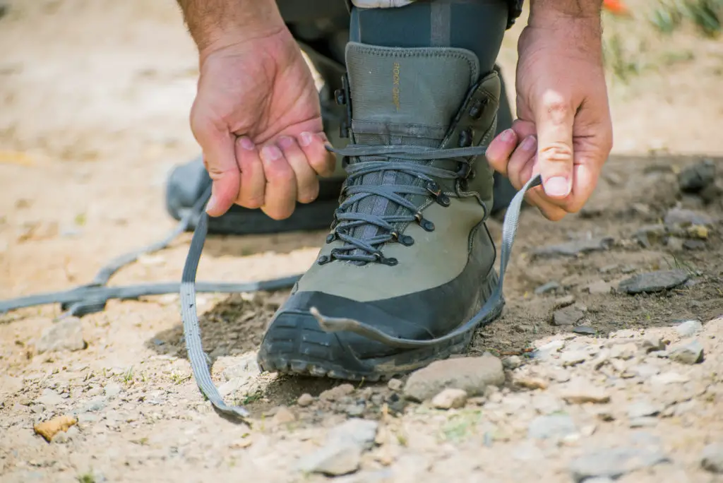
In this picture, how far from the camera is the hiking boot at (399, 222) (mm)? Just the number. 648
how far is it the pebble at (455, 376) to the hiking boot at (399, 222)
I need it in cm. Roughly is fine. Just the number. 11
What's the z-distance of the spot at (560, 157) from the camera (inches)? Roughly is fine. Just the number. 24
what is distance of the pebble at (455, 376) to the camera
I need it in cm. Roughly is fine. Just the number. 58
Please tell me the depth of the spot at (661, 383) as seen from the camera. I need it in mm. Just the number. 568
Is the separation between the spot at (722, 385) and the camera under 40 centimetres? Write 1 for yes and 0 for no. 0
